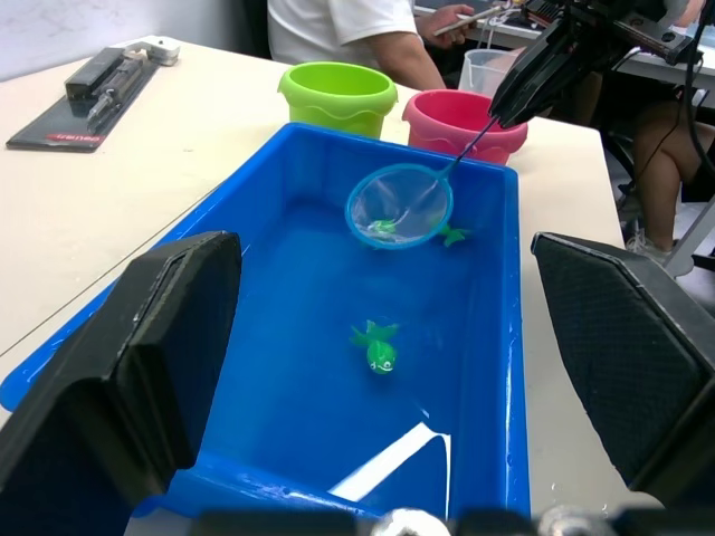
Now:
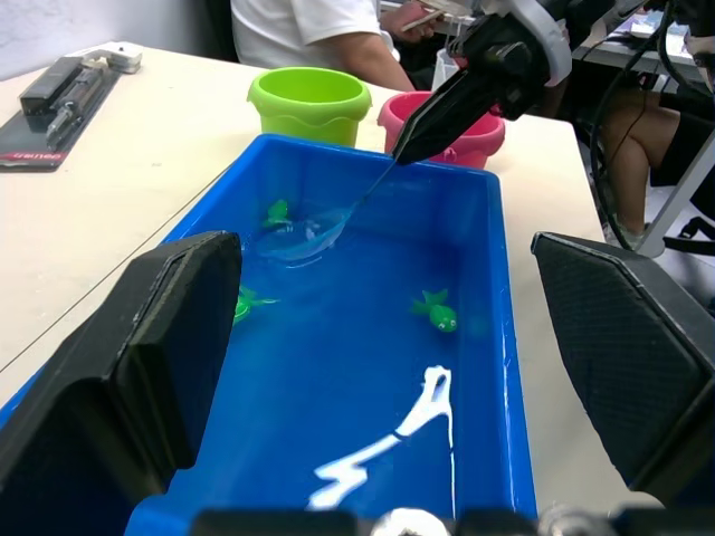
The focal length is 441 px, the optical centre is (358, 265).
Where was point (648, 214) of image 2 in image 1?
[677, 231]
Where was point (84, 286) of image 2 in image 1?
[114, 258]
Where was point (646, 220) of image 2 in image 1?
[675, 236]
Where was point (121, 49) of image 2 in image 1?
[160, 42]
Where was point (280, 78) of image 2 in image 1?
[310, 71]
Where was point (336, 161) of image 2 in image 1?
[360, 152]
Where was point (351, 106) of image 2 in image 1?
[377, 100]
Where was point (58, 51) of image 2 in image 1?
[103, 42]
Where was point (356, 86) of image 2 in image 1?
[383, 82]
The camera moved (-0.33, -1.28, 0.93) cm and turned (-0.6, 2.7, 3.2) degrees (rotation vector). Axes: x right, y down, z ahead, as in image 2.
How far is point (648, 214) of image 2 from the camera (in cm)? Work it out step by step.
Same point in image 1: (677, 231)
Lens distortion: small
Corrected for the turn = (677, 231) rotated by (0.6, -2.7, -3.2) degrees = (644, 211)
Shift in x = 644 - 648 = -4 px, too small to triangulate
Depth ≈ 142.2 cm
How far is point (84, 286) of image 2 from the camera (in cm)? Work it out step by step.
Same point in image 1: (114, 258)
Lens distortion: small
Corrected for the turn = (114, 258) rotated by (0.6, -2.7, -3.2) degrees = (86, 268)
Shift in y = 268 - 286 = -18 px
Pixels from centre = 268 - 265 = 3 px
Depth = (focal length × move down - pixels from centre × move ahead) / shift = (441 × (-1.28) - 3 × 0.93) / (-18) = (-564.48 - 2.79) / (-18) = -567.27 / (-18) = 31.5 cm
